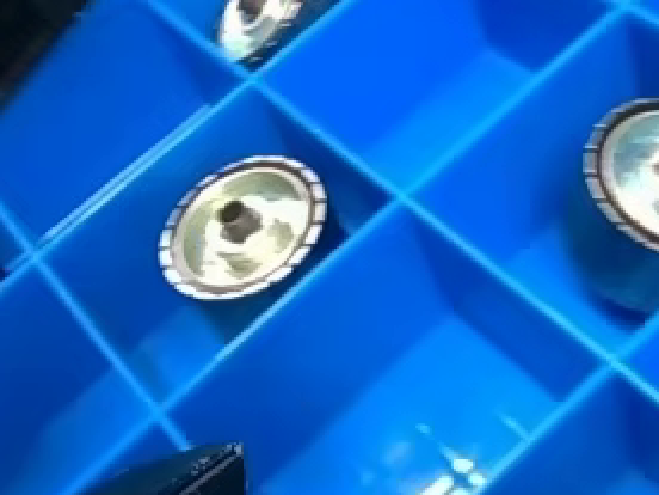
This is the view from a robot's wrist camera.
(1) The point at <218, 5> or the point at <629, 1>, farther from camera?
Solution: point at <218, 5>
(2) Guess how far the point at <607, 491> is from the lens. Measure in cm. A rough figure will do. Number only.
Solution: 15
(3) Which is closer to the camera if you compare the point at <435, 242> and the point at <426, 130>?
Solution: point at <435, 242>
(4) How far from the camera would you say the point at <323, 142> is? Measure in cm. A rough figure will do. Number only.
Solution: 19
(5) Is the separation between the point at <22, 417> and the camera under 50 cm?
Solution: Yes
